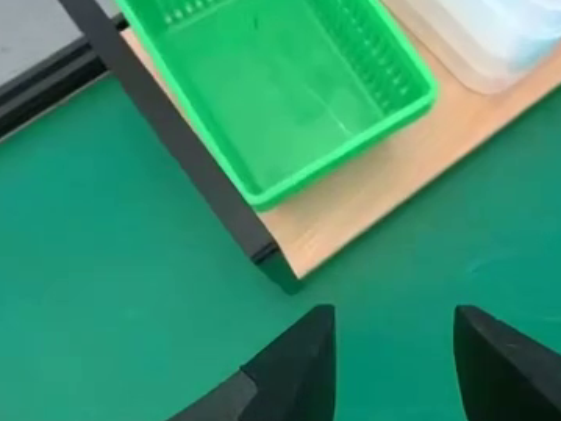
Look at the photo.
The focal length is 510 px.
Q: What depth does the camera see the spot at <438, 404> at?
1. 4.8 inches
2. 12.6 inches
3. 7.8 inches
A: 2.
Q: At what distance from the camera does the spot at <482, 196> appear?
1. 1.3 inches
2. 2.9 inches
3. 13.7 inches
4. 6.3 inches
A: 3.
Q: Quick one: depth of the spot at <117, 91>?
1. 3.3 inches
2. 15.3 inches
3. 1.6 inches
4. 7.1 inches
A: 2.
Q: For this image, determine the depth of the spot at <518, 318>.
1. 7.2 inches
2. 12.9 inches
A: 2.
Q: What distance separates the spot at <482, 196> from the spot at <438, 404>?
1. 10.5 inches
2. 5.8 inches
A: 2.
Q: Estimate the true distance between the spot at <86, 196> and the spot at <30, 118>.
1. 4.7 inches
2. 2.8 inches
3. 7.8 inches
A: 2.
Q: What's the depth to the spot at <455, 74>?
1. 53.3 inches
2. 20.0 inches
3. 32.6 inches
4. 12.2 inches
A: 4.
